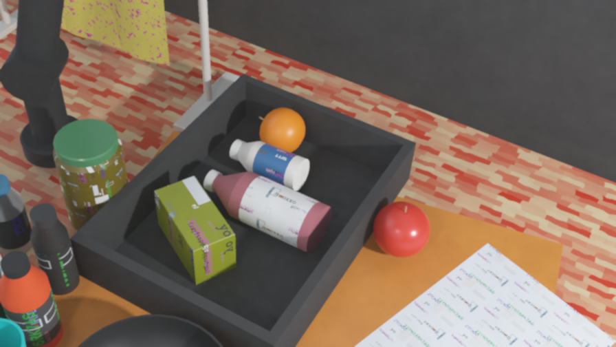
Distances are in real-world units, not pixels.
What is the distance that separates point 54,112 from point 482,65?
67.0 cm

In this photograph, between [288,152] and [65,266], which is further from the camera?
[288,152]

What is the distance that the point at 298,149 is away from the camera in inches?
47.84

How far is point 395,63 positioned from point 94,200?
0.588 meters

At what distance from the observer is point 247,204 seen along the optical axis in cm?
105.2

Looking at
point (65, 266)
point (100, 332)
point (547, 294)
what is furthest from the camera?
point (547, 294)

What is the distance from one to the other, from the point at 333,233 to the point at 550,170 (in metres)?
0.375

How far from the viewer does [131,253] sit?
105.3 cm

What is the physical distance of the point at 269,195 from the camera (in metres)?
1.049

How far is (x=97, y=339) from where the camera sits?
0.898 m

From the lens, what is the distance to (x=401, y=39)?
4.292ft

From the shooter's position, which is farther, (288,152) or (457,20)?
(457,20)

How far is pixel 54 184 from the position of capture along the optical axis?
3.748ft

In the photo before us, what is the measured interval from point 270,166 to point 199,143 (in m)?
0.121

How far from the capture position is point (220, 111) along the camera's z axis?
1177 mm

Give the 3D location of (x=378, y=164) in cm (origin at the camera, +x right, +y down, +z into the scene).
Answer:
(10.7, -1.4, 117.8)

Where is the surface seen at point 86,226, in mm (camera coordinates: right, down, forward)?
(-283, 67, 990)
